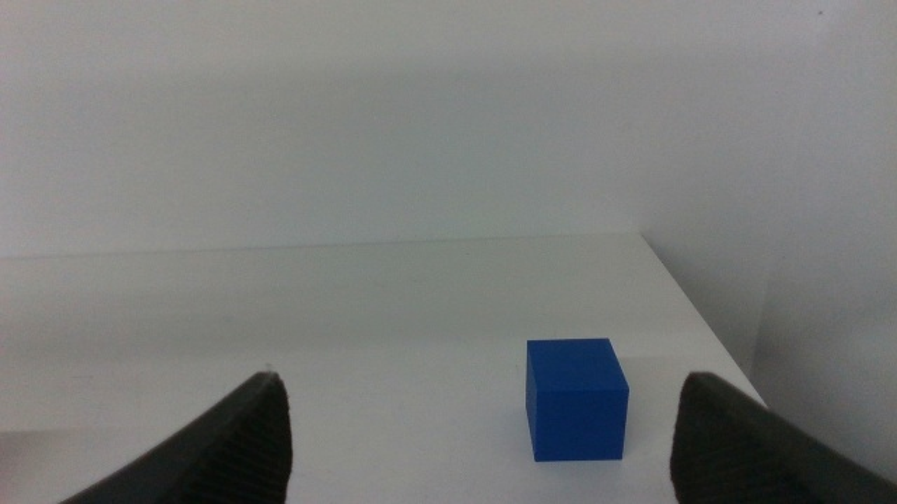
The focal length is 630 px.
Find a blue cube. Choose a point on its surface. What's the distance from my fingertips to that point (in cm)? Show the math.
Where the fingertips would meet: at (478, 425), depth ≈ 11.9 cm
Blue cube: at (578, 389), depth ≈ 33.8 cm
Ahead = object depth − fingertip depth = 33.8 − 11.9 = 21.9 cm
Right of the fingertips ≈ 6.7 cm
Down from the fingertips ≈ 4.0 cm
Total distance = √(ahead² + right² + down²) = √(21.9² + 6.7² + 4.0²) = 23.2 cm
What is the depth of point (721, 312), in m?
0.705
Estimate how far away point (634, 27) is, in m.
0.571
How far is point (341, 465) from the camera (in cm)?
36.7
